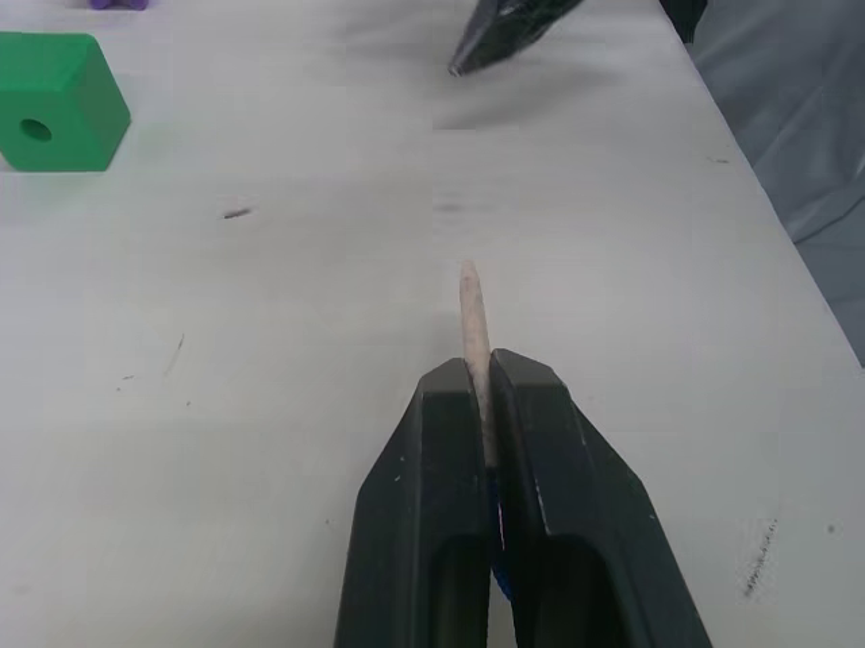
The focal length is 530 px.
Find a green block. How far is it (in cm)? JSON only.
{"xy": [64, 114], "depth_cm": 14.5}
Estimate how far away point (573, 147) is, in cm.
17.6
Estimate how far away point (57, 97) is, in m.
0.141
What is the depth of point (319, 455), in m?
0.110
